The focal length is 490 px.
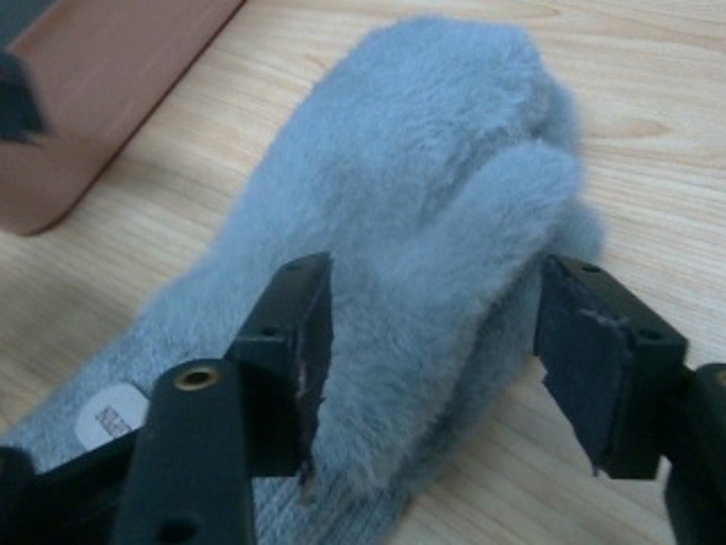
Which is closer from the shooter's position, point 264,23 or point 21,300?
point 21,300

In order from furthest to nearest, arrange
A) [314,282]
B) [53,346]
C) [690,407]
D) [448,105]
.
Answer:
[53,346] > [448,105] > [314,282] > [690,407]

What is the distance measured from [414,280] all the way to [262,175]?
6.9 centimetres

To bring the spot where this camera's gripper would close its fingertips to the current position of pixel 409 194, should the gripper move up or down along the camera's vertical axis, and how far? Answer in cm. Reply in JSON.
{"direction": "up", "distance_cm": 3.1}

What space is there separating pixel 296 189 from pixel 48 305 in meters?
0.16

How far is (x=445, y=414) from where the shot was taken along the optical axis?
155 millimetres

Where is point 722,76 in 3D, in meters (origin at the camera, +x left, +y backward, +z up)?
(-0.153, -0.200, 0.083)

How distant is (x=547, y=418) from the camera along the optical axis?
15.6 cm

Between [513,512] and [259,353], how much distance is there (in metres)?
0.11

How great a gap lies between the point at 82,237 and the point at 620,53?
0.909 ft

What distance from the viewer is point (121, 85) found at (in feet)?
0.88

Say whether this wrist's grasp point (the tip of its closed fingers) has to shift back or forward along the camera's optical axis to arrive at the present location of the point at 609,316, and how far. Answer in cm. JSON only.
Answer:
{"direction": "back", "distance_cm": 3.6}

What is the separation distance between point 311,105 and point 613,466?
0.482 feet

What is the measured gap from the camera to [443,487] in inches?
6.12

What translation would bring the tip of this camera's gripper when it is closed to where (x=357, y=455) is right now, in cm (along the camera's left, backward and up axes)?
(1.6, -1.1, -3.9)

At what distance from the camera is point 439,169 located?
15.3 cm

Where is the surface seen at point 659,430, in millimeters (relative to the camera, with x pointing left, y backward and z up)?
(-45, -72, -24)

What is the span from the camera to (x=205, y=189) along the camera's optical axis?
0.822 ft

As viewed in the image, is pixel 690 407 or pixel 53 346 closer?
pixel 690 407

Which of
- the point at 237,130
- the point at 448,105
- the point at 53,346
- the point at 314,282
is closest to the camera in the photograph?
the point at 314,282

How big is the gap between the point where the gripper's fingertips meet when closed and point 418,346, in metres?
0.02

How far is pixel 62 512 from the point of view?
0.06 m

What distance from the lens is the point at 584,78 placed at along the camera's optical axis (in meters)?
0.22

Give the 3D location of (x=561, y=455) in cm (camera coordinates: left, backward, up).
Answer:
(-6.2, -15.0, -5.7)

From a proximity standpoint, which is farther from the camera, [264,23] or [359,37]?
[264,23]

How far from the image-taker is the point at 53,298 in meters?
0.24
